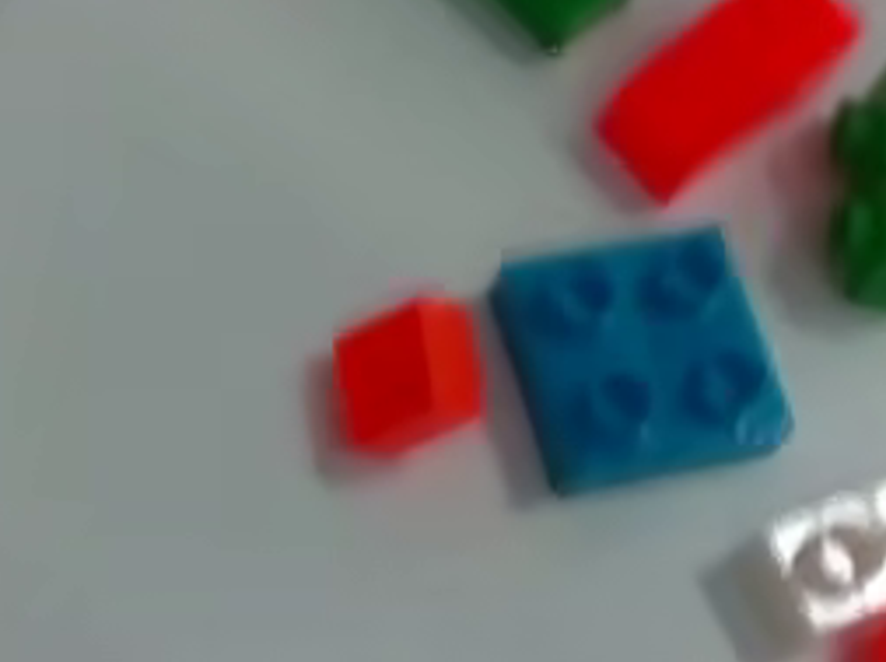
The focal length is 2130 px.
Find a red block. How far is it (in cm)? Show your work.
Pixel: (772, 40)
Edge pixels: (691, 27), (764, 121)
Apparent size = √((764 - 691)² + (121 - 27)²) = 119 px
Actual size ≈ 1.6 cm
Distance = focal length · actual size / apparent size = 2130 · 1.6 / 119 = 28.6 cm
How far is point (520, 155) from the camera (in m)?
0.293
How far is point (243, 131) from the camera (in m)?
0.286
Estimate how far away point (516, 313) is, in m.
0.275
